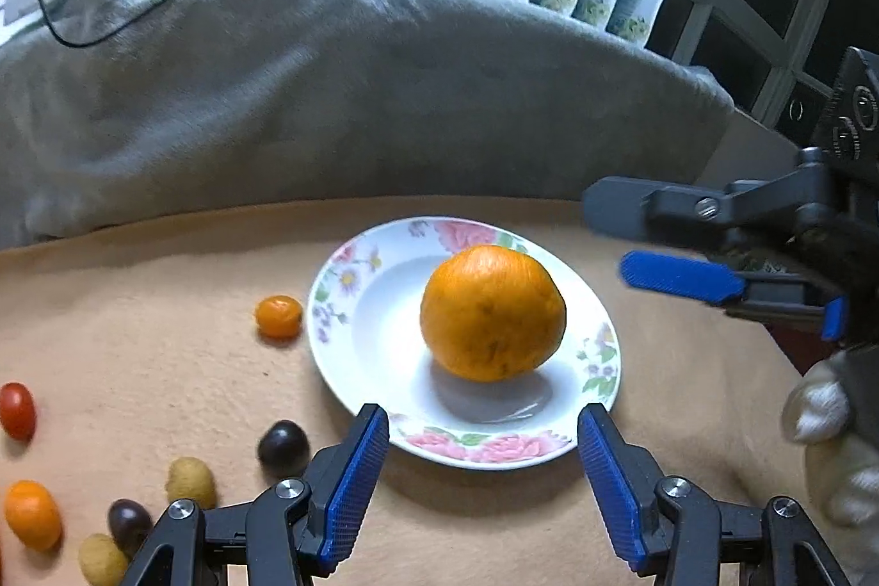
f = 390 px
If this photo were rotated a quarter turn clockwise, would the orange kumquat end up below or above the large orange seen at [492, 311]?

above

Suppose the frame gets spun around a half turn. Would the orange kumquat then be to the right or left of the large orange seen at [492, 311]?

right

